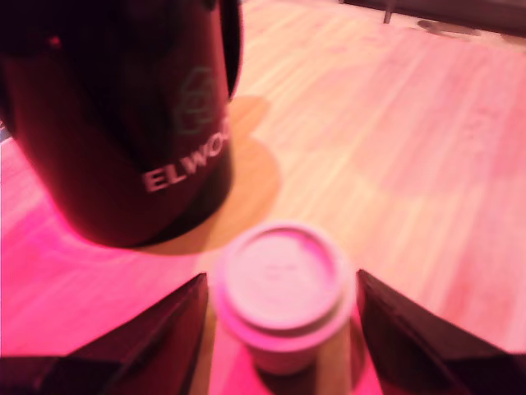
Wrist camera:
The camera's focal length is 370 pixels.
Input: Please say whether the cup is narrow enough for gripper fingers that open to 0.6 inches. True or false?
Output: False
Input: With respect to the cup, is the mug on the right or the left as seen in the photo?
Output: left
